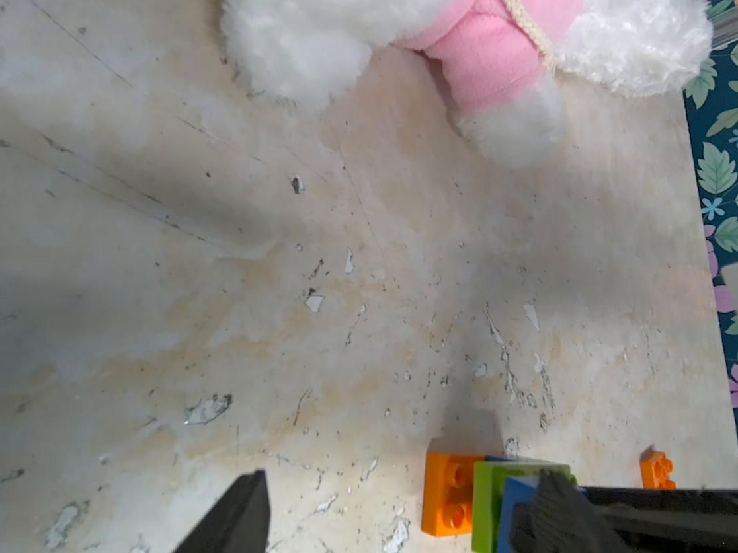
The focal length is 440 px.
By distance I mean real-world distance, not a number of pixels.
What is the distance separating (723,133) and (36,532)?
0.869 metres

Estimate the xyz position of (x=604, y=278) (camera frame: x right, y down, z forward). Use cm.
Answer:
(20.2, 0.2, 36.2)

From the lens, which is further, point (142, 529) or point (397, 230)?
point (397, 230)

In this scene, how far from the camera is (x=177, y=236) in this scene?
15.7 centimetres

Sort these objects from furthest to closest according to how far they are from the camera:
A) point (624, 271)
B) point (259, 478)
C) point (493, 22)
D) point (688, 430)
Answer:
point (688, 430) > point (624, 271) > point (493, 22) > point (259, 478)

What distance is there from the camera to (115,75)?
0.495 feet

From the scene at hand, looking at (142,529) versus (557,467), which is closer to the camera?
(142,529)

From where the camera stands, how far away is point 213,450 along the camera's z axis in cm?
15.7

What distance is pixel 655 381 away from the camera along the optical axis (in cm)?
40.1

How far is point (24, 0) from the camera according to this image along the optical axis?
13.9cm

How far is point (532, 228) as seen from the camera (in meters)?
0.299

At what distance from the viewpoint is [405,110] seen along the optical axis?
0.234 m

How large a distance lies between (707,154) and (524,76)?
2.138ft

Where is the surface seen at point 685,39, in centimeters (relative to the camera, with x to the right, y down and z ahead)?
(19.7, -13.8, 24.9)

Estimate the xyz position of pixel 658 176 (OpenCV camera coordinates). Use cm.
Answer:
(34.5, -11.2, 49.0)

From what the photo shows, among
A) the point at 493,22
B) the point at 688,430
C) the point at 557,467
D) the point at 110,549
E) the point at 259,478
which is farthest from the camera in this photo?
the point at 688,430

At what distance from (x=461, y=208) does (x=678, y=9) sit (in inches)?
7.11

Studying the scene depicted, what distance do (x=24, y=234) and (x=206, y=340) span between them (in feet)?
0.191

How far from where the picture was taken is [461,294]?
243 millimetres

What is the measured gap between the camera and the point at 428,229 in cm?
23.4

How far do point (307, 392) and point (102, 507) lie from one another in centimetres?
6.9

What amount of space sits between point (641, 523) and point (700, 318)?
486mm

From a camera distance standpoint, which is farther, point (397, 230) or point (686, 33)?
point (686, 33)
